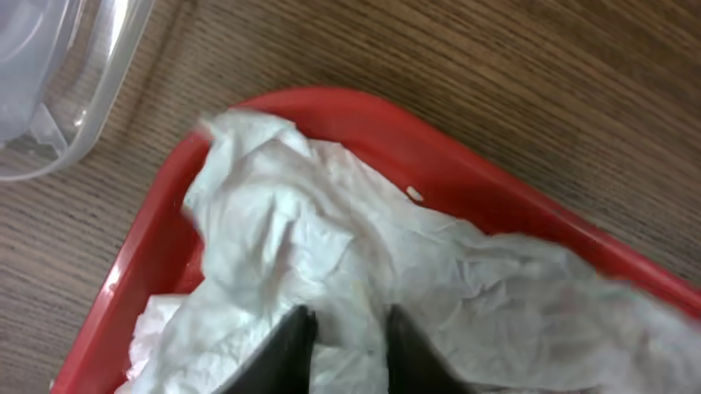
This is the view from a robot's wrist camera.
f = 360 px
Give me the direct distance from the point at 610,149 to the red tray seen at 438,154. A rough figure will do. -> 0.07 m
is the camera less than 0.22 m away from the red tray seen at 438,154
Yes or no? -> Yes
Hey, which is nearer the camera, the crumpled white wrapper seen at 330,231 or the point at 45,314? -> The crumpled white wrapper seen at 330,231
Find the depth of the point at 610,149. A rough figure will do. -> 0.12 m
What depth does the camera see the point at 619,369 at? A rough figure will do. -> 0.10 m
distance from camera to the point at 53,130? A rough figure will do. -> 0.10 m
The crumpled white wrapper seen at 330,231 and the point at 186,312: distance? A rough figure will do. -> 0.05 m
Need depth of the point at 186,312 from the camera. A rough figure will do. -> 0.10 m
